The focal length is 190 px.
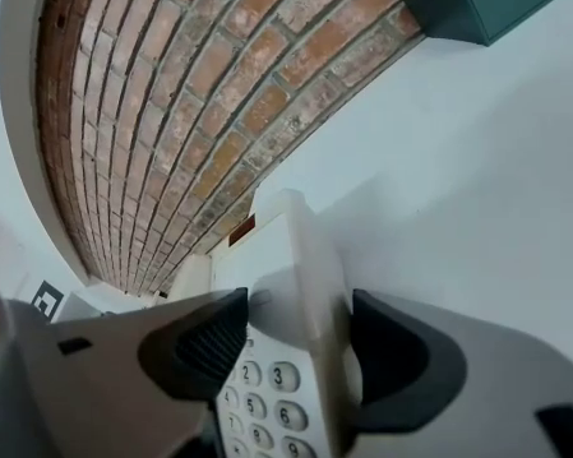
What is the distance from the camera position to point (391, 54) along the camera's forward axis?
20.2 cm

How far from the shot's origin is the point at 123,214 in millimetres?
619

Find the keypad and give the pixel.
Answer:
(269,407)

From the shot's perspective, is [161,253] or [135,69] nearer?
[135,69]

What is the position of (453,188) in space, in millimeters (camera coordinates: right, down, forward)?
(126, -27, 114)

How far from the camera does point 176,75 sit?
25.7 cm

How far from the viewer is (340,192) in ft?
0.717

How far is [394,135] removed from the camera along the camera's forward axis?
175mm

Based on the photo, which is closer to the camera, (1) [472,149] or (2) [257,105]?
(1) [472,149]

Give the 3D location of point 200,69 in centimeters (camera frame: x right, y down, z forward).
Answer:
(-15.3, -26.7, 24.9)

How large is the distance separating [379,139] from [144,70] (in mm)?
429

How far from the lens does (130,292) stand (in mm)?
1590

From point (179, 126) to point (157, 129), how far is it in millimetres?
59

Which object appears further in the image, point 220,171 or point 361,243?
point 220,171

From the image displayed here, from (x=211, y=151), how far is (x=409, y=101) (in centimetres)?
37.7

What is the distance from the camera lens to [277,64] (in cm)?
24.0

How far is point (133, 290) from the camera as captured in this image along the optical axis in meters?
1.508

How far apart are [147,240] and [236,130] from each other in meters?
0.677
